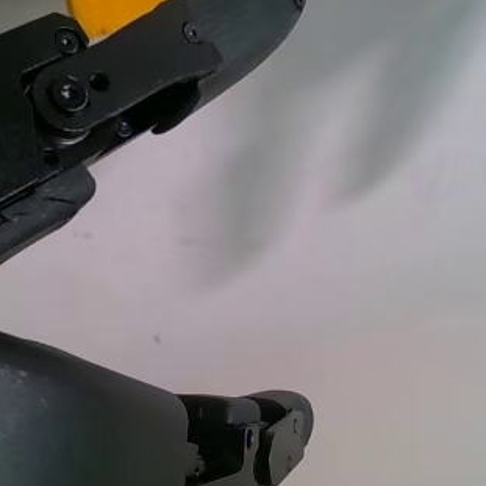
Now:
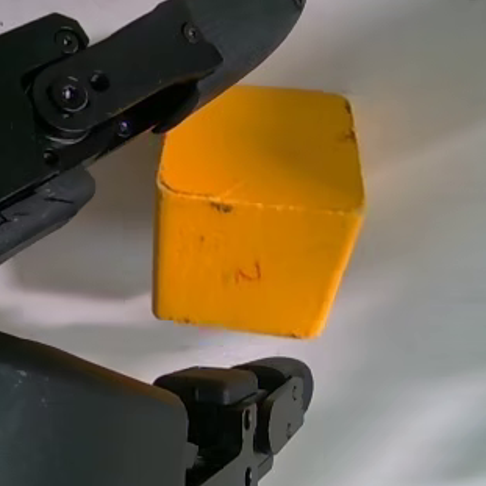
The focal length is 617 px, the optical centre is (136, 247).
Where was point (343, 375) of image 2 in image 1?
[244, 113]
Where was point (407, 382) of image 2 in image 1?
[296, 101]
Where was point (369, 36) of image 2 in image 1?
out of view
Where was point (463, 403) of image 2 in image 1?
[346, 107]
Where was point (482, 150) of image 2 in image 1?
out of view
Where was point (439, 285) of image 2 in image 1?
out of view
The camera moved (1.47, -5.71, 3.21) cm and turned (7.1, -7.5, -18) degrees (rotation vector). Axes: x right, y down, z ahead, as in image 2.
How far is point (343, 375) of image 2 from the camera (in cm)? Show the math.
Match in image 1: (244, 113)
Lens distortion: small
With the camera's turn undone = (244, 113) rotated by (-7.1, 7.5, 18) degrees = (352, 240)
Shift in y = 240 − 375 = -135 px
Pixels from centre = 240 − 247 = -7 px
Depth = (focal length × move down − pixels from centre × move ahead) / shift = (617 × (-5.71) − (-7) × 3.21) / (-135) = (-3523.07 − (-22.47)) / (-135) = -3500.6 / (-135) = 25.9 cm
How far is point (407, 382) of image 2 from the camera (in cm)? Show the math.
Match in image 1: (296, 101)
Lens distortion: small
With the camera's turn undone = (296, 101) rotated by (-7.1, 7.5, 18) degrees = (408, 244)
Shift in y = 244 − 382 = -138 px
Pixels from centre = 244 − 247 = -3 px
Depth = (focal length × move down − pixels from centre × move ahead) / shift = (617 × (-5.71) − (-3) × 3.21) / (-138) = (-3523.07 − (-9.63)) / (-138) = -3513.44 / (-138) = 25.5 cm
